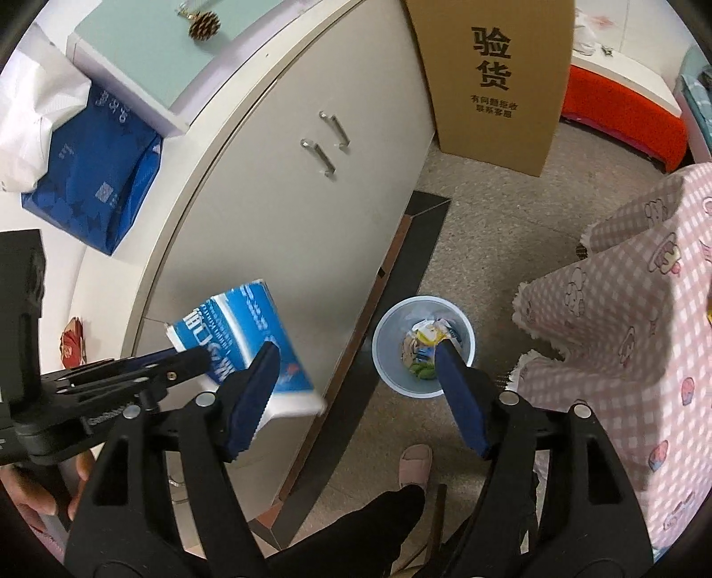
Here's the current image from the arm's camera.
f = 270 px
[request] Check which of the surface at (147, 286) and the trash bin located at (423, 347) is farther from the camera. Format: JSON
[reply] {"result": "trash bin located at (423, 347)"}
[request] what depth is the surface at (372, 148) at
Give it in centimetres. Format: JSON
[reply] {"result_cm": 62.1}
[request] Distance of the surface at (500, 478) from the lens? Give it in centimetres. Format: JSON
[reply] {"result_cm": 4.4}
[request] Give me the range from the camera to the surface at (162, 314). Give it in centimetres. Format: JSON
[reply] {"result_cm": 29.2}
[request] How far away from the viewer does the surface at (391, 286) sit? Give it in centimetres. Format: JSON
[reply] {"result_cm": 96.2}
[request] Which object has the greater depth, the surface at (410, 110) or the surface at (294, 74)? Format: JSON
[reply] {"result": "surface at (410, 110)"}
